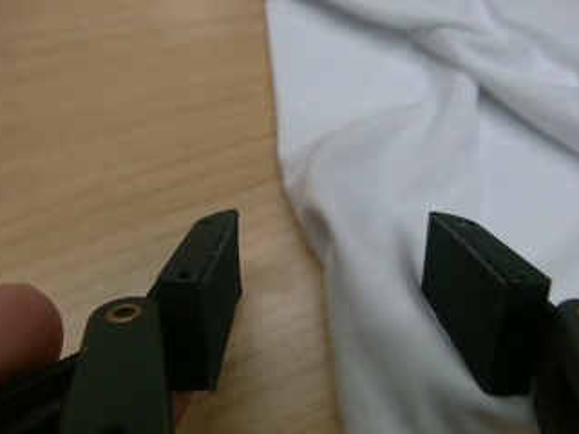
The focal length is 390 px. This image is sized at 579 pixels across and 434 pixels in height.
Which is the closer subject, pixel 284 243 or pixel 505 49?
pixel 284 243

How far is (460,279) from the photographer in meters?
0.081

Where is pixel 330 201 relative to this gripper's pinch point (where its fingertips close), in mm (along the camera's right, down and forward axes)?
(-1, -12, -2)

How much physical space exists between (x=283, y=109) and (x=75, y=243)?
0.085 m

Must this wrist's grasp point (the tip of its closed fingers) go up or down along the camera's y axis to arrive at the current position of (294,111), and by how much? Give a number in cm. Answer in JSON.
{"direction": "up", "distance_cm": 4.8}

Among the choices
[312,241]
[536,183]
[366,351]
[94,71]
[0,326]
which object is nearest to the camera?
[0,326]

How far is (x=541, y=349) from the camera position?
6.8 centimetres

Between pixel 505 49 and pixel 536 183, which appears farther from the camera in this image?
pixel 505 49

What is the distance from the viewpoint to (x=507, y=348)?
7.1 cm

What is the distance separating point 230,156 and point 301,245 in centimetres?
4.3

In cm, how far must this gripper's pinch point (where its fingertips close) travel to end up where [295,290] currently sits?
1.7

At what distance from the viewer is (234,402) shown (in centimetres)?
10.0

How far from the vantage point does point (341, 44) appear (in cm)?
16.8

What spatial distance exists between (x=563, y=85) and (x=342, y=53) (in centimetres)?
8.8

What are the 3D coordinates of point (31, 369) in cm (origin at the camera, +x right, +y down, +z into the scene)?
(-4.0, 2.4, 6.2)

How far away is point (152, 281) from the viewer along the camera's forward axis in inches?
4.55

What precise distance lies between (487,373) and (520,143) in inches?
3.94

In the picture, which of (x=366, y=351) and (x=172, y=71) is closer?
(x=366, y=351)

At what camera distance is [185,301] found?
0.216 feet

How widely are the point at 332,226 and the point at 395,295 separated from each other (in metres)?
0.024

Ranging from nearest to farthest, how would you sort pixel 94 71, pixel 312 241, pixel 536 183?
pixel 312 241
pixel 536 183
pixel 94 71

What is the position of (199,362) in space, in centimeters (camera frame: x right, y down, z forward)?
(-1.5, 2.5, 6.8)

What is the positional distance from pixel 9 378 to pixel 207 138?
0.099 metres

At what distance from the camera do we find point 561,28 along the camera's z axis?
0.166 m

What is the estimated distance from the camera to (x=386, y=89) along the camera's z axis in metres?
0.154

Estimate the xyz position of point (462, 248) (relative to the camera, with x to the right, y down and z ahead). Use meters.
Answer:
(0.035, 0.006, 0.079)

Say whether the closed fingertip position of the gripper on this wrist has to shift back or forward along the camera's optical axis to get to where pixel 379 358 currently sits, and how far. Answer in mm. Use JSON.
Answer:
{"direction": "back", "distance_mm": 26}
